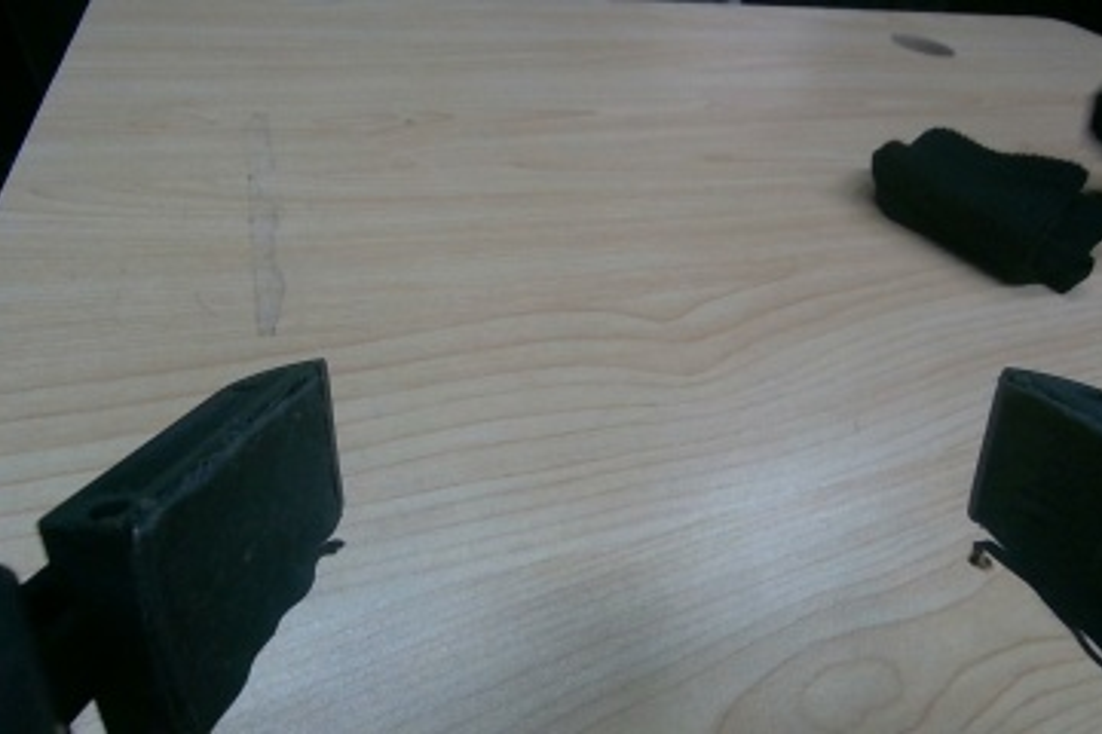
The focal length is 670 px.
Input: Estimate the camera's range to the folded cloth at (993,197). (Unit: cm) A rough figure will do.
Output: 26 centimetres
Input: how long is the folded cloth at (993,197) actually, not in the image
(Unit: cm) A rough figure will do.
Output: 10 centimetres
